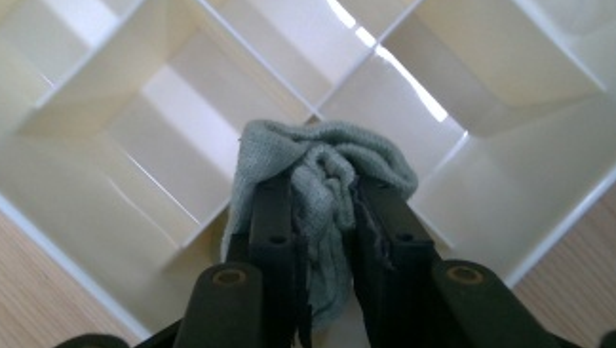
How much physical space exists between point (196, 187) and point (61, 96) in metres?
0.06

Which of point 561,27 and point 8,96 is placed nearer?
point 8,96

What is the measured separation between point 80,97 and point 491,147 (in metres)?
0.15

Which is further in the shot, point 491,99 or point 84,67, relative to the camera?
point 491,99

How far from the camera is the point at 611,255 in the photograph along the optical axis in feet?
0.58

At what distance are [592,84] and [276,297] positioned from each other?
4.56 inches

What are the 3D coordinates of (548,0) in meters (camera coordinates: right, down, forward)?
(0.095, -0.069, 0.170)

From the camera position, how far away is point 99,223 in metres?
0.11

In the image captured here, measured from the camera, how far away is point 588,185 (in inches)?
3.89

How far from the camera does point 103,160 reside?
0.15 metres

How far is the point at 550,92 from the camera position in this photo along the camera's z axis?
0.14 m

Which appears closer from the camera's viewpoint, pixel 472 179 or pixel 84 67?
pixel 84 67

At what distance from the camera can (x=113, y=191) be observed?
0.455 feet

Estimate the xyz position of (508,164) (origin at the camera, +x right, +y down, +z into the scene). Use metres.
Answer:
(0.067, -0.003, 0.142)

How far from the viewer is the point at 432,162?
0.556 feet

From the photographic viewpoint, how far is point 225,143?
163mm

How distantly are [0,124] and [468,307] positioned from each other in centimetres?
12.5

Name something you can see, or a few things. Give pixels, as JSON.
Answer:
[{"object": "bunched grey cloth", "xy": [316, 149]}]
